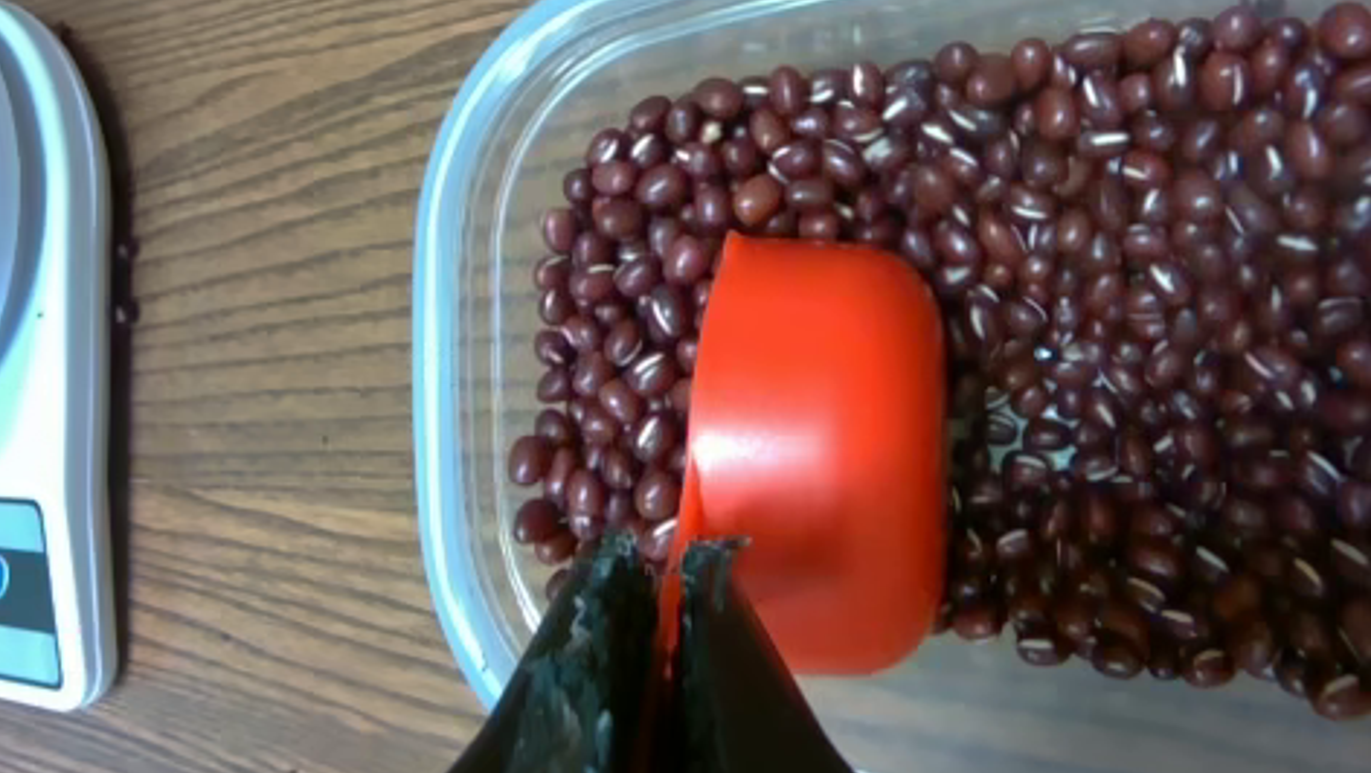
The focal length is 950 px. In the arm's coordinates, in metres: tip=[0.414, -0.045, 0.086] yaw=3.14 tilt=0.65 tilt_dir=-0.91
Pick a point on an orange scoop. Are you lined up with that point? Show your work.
Orange scoop: at (817, 379)
Going straight down, the gripper lands at: (755, 555)
Offset right in the image ~ 0.007 m
Offset up in the image ~ 0.021 m
Image right, in the arm's axes = (cos(yaw), sin(yaw)) = (cos(3.14), sin(3.14)) = (-1.000, 0.002)
Image up, in the arm's axes = (-sin(yaw), cos(yaw)) = (-0.002, -1.000)
Move = offset right * image right + offset up * image up = 0.007 * (-1.000, 0.002) + 0.021 * (-0.002, -1.000) = (-0.007, -0.021) m
Target = tip + move = (0.414, -0.045) + (-0.007, -0.021) = (0.407, -0.066) m
Distance to move = sqrt((-0.007)**2 + (-0.021)**2) = 0.022 m
Lined up (within 0.02 m)? 0.022 >= 0.02, so no
